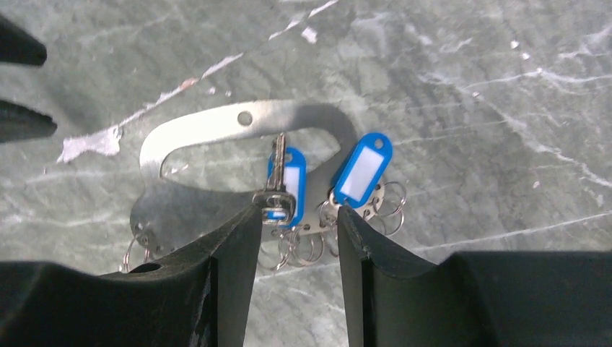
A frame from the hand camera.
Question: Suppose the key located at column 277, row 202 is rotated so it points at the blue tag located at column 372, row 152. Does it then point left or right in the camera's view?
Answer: right

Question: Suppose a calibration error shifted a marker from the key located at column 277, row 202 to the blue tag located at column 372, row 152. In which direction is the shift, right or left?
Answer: right

